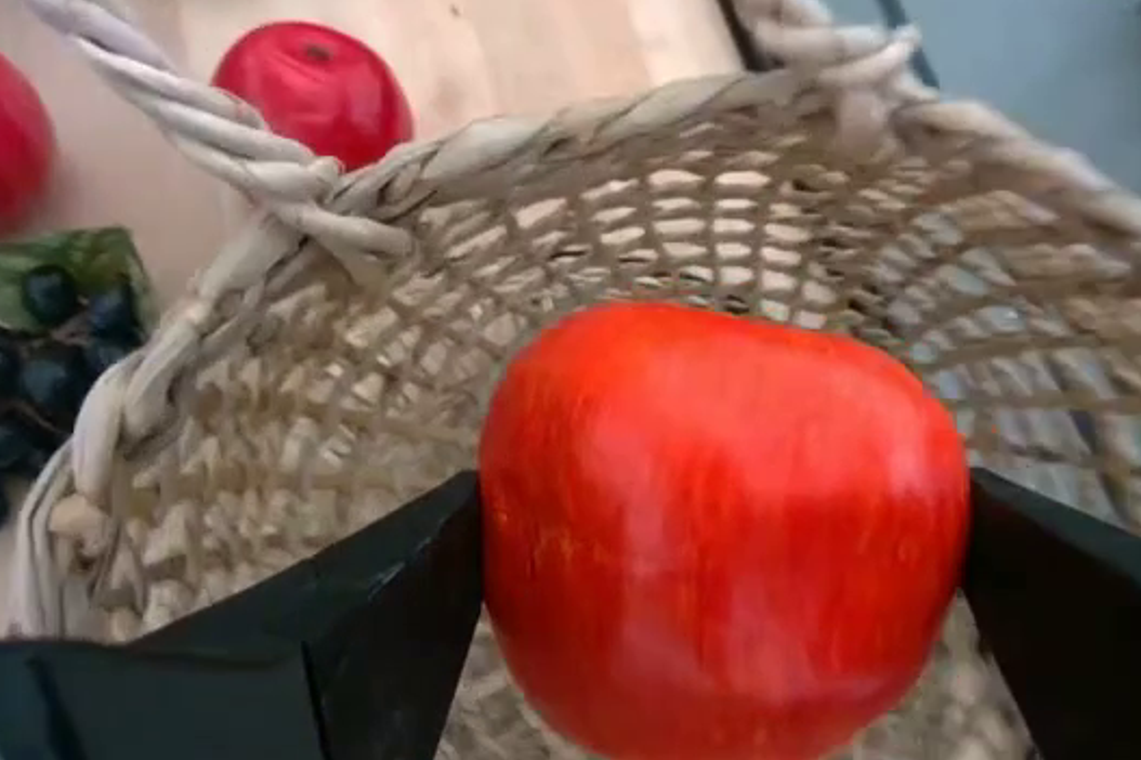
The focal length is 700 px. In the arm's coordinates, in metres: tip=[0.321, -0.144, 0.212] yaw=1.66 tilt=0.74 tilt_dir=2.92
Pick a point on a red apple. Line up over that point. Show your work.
Red apple: pixel (722, 527)
Spot straight below the gripper: (715, 495)
Gap right in the picture ~ -0.010 m
Gap up in the picture ~ -0.008 m
Picture right, in the arm's axes = (cos(yaw), sin(yaw)) = (cos(1.66), sin(1.66)) = (-0.089, 0.996)
Picture up, in the arm's axes = (-sin(yaw), cos(yaw)) = (-0.996, -0.089)
Move = gap right * picture right + gap up * picture up = -0.010 * (-0.089, 0.996) + (-0.008) * (-0.996, -0.089) = (0.009, -0.009) m
Goal = tip + move = (0.321, -0.144) + (0.009, -0.009) = (0.330, -0.153) m
Length of the move = sqrt(0.009**2 + (-0.009)**2) = 0.013 m
Lined up already (within 0.02 m)? 0.013 < 0.02, so yes
